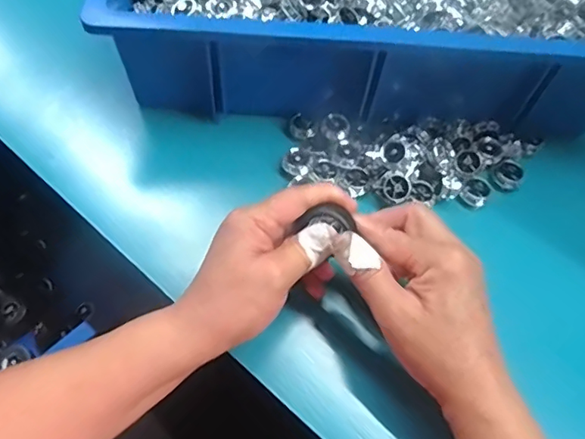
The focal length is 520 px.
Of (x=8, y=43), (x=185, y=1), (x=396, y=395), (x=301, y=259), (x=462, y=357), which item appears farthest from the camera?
(x=8, y=43)

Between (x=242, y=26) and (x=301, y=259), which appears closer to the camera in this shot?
(x=301, y=259)

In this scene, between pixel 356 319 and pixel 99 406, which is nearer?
pixel 99 406

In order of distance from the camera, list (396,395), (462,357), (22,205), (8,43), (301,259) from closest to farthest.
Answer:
(462,357) < (301,259) < (396,395) < (22,205) < (8,43)

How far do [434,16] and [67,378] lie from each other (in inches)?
14.35

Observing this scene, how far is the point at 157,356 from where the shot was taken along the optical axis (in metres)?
0.311

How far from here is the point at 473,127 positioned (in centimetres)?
46.1

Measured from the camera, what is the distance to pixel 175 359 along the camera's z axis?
313mm

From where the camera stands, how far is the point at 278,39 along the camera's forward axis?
377mm

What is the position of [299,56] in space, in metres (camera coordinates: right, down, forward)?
(0.005, -0.127, 0.397)

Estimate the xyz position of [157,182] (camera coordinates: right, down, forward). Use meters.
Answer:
(-0.139, -0.038, 0.527)

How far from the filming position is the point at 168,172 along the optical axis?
1.713 feet

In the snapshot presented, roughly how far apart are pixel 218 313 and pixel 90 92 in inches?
34.59

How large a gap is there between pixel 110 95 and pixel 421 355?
932 mm

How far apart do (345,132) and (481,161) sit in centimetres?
11.7

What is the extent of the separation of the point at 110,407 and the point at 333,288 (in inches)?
6.77

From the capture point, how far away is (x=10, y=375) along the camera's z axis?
1.021 ft

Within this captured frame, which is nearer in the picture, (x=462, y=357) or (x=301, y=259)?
(x=462, y=357)

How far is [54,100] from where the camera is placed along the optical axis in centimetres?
103.4

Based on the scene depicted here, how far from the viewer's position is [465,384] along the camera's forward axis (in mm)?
292

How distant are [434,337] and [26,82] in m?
0.987

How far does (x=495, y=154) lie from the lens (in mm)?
455

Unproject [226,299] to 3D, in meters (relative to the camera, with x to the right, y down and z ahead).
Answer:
(-0.039, 0.046, 0.313)
